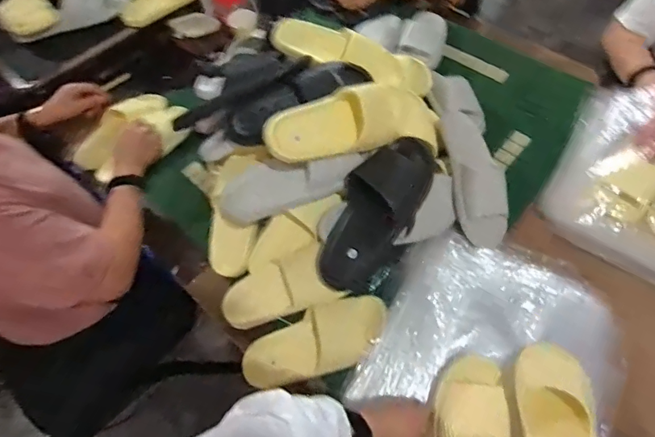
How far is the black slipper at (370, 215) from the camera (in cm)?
75.3
